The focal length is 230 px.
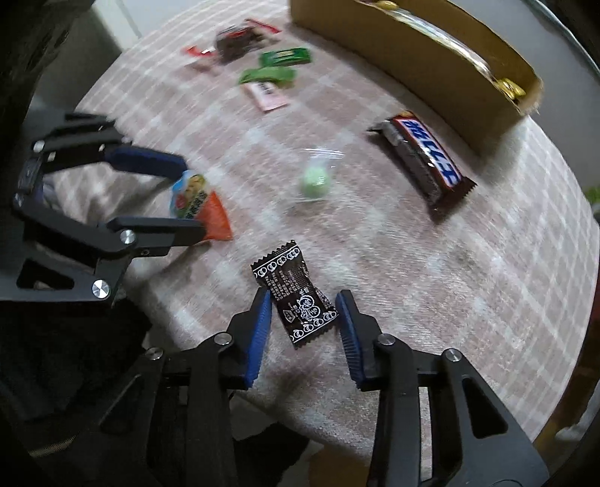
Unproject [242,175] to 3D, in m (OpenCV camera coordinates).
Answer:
(-0.036, -0.039, 0.138)

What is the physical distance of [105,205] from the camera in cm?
13.8

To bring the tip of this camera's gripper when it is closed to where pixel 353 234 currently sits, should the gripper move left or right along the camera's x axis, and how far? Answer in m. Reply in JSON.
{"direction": "right", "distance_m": 0.028}

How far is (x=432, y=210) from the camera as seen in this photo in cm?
13.0

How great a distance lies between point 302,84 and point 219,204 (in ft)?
0.382

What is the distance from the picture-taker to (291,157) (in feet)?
0.458

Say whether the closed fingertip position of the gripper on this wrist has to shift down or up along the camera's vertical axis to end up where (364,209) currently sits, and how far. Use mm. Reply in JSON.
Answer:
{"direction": "up", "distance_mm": 53}

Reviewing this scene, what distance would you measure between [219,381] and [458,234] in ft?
0.501

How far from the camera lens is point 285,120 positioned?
14.6 cm

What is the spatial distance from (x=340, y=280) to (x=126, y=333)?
0.480 ft

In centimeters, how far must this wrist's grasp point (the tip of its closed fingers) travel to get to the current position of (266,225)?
4.8

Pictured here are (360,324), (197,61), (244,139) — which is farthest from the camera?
(197,61)

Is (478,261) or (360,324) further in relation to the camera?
(478,261)

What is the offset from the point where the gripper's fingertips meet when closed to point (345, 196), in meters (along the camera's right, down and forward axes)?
(0.025, -0.060, 0.004)

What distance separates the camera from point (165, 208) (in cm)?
13.5

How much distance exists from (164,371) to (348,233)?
0.112 meters

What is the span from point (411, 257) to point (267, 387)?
0.369 ft

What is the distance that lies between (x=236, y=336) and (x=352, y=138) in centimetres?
13.5

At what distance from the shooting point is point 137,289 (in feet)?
0.407

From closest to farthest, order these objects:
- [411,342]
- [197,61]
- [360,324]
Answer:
[360,324]
[411,342]
[197,61]

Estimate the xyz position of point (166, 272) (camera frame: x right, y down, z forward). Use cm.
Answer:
(-8.4, 2.3, 12.7)

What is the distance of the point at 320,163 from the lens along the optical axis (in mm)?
137

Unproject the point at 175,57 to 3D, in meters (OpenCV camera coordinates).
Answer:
(-0.144, -0.207, 0.175)

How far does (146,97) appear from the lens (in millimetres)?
162

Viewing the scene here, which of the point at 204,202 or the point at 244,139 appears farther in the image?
the point at 244,139

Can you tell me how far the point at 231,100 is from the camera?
152 mm

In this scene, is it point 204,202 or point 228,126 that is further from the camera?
point 228,126
